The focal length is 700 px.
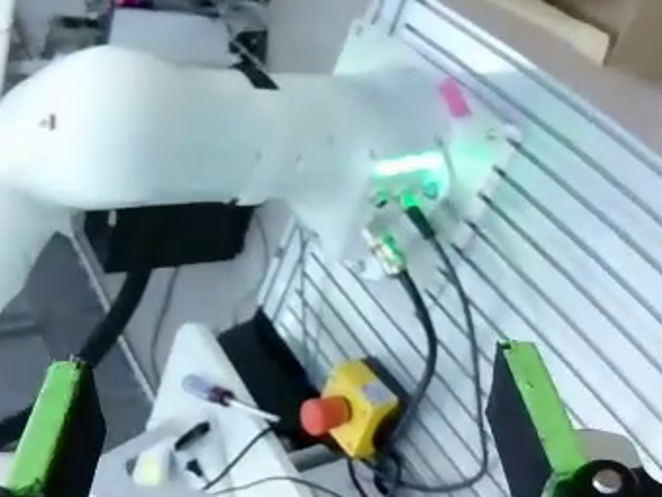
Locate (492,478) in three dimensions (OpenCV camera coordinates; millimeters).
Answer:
(156, 219, 643)

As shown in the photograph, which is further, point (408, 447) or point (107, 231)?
point (107, 231)

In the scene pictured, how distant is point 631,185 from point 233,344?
54.9 centimetres

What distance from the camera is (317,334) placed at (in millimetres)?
834

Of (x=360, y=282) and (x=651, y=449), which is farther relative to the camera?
(x=360, y=282)

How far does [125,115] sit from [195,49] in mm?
1834

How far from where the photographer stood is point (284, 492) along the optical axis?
749 millimetres

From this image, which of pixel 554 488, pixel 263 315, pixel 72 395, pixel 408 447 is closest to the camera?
pixel 554 488

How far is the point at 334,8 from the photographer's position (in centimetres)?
196.6

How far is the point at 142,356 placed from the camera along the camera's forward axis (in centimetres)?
299.8

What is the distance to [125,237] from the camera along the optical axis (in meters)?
2.050

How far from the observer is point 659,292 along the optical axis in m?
0.509

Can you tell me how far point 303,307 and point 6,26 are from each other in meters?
1.446

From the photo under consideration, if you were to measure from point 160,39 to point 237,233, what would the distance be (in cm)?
65.6

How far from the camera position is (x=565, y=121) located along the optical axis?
1.832ft

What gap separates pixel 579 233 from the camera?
561 millimetres

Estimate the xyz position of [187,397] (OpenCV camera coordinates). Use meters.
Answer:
(-0.180, 0.191, 0.878)

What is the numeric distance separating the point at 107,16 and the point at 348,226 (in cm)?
168.0

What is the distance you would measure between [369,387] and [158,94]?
15.42 inches

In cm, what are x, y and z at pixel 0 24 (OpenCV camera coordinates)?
(-95.1, -64.5, 182.4)

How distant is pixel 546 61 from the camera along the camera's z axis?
0.406 metres

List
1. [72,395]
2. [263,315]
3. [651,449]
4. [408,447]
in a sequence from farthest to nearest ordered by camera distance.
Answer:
[263,315]
[408,447]
[651,449]
[72,395]

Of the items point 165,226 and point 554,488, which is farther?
point 165,226
